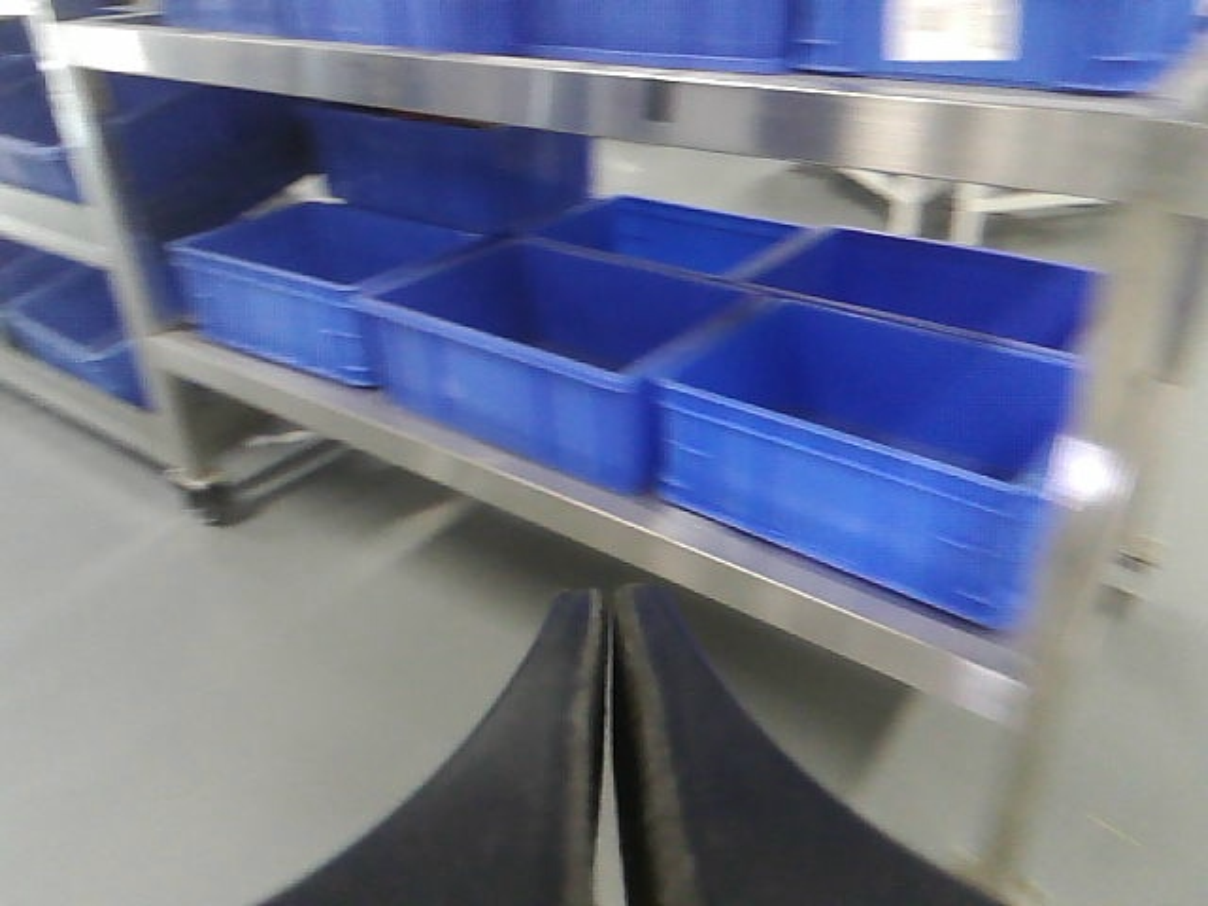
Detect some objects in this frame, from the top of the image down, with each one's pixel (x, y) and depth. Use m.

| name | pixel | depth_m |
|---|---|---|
| blue plastic bin | [1090, 46] | 0.782 |
| metal shelf rack | [1150, 153] | 0.623 |
| blue plastic bin | [195, 157] | 1.641 |
| blue plastic bin | [484, 178] | 1.555 |
| blue plastic bin | [627, 227] | 1.757 |
| blue plastic bin | [282, 285] | 1.427 |
| blue plastic bin | [980, 291] | 1.417 |
| blue plastic bin | [72, 323] | 2.101 |
| blue plastic bin | [569, 385] | 1.124 |
| blue plastic bin | [912, 461] | 0.901 |

